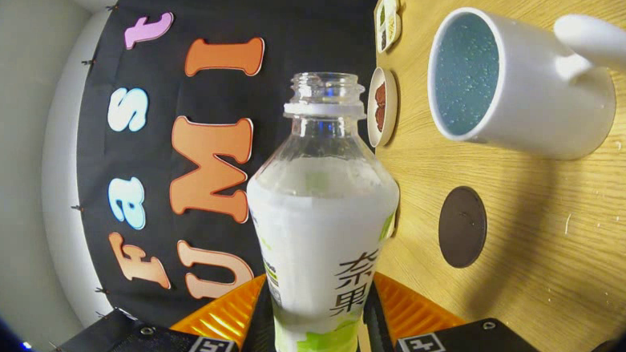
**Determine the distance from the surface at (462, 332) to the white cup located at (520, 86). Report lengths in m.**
About 0.106m, straight-line.

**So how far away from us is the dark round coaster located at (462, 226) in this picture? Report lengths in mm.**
246mm or so.

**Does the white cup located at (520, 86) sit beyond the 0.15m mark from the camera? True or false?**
false

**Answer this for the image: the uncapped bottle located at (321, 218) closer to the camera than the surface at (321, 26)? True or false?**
true

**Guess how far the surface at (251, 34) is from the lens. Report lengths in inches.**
Its depth is about 29.5in.

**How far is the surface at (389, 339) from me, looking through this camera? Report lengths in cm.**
Around 7.7cm.

